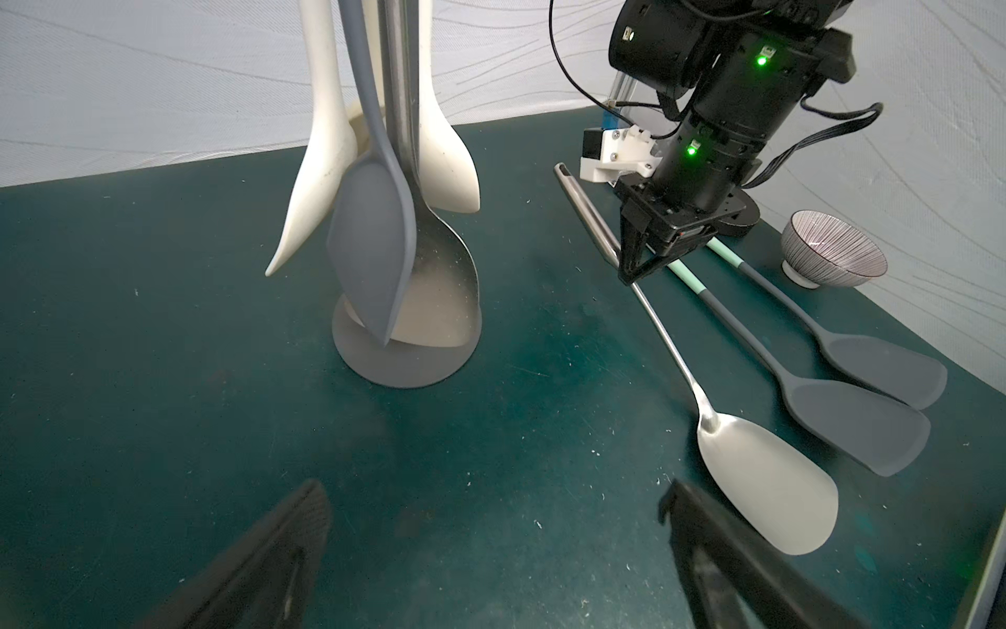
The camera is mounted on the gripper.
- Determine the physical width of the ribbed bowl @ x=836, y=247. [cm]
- My estimate is 11.7 centimetres.
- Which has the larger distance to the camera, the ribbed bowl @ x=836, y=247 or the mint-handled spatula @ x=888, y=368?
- The more distant is the ribbed bowl.
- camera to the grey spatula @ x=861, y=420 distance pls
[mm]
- Estimated at 312 millimetres.
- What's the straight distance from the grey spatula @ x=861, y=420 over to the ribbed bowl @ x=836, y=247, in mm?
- Estimated: 250 millimetres.
